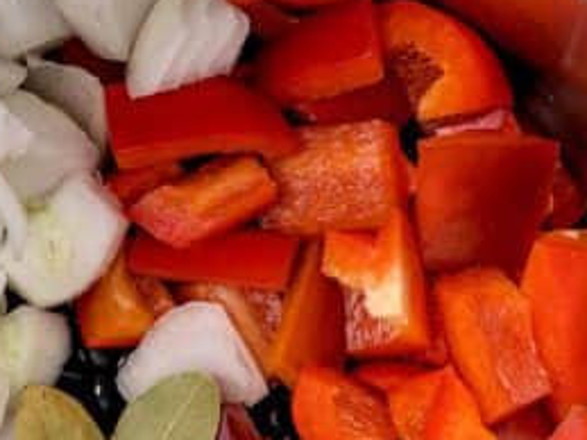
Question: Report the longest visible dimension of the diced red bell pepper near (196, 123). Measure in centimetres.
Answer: 3.3 cm

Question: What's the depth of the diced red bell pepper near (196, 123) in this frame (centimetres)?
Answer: 60.8 cm

